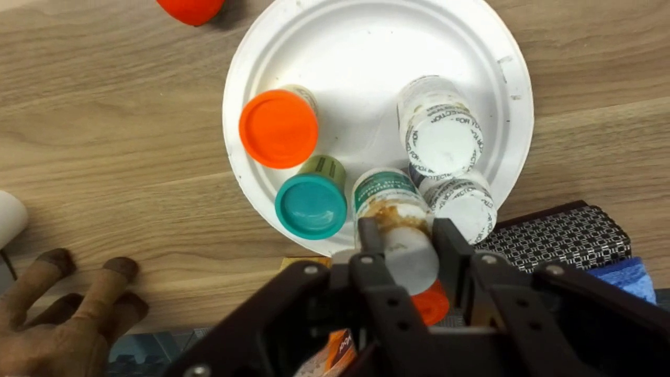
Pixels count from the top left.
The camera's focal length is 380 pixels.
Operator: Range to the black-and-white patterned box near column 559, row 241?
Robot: The camera is 266 mm from the black-and-white patterned box near column 559, row 241.
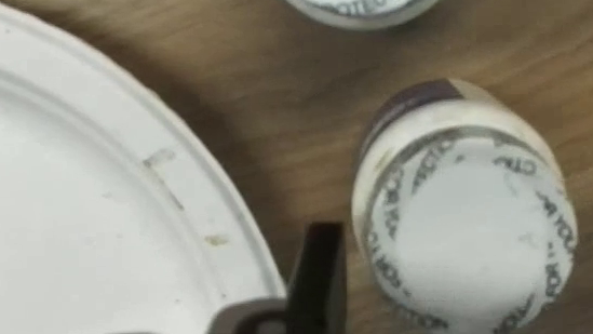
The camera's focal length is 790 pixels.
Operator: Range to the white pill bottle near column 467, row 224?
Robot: The camera is 143 mm from the white pill bottle near column 467, row 224.
